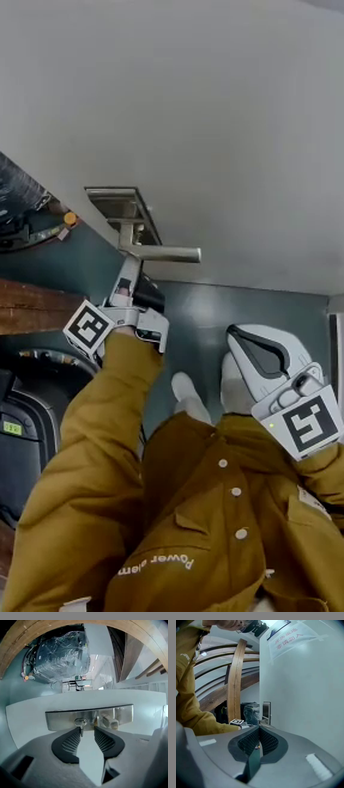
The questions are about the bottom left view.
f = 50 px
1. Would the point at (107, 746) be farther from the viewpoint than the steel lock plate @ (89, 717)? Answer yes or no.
No
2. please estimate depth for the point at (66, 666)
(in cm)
54.8 cm
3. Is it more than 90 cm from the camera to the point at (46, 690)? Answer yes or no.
Yes
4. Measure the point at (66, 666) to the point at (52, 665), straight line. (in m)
0.193 m
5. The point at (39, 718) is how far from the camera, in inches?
4.8 in
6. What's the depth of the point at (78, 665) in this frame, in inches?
21.7 in
